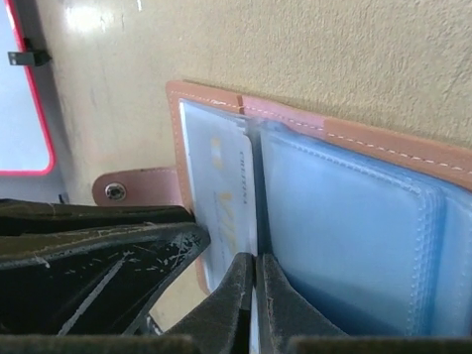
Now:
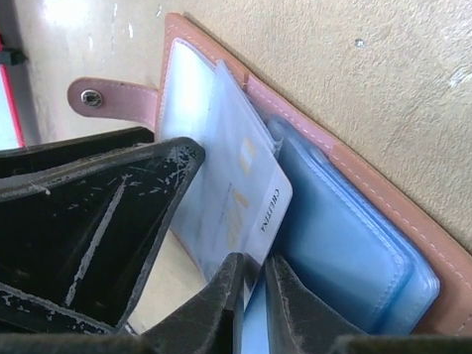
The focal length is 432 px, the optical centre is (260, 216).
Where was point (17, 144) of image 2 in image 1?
[46, 148]
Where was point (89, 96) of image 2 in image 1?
moved
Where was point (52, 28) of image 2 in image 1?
[69, 21]
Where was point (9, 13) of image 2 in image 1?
[32, 14]
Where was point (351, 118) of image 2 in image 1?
[396, 59]
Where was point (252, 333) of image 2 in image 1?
hidden
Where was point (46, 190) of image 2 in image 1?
moved
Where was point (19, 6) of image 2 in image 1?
[40, 5]
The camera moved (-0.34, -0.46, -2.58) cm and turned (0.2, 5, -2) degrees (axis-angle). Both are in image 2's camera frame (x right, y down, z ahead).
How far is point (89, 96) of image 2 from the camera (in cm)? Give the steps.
In image 1: it moved, so can't triangulate
Estimated depth: about 21.3 cm
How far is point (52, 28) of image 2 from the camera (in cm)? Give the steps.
In image 1: (69, 21)
Lens distortion: small
Without the rotation = (69, 21) rotated by (-0.2, -5, 2) degrees = (30, 7)
Disparity in x = 30 - 52 = -22 px
Pixels from centre = 30 - 260 = -230 px
Depth = (focal length * move right - pixels from centre * move ahead) / disparity = (432 * (-0.34) - (-230) * (-2.58)) / (-22) = (-146.88 - 593.4) / (-22) = -740.28 / (-22) = 33.6 cm
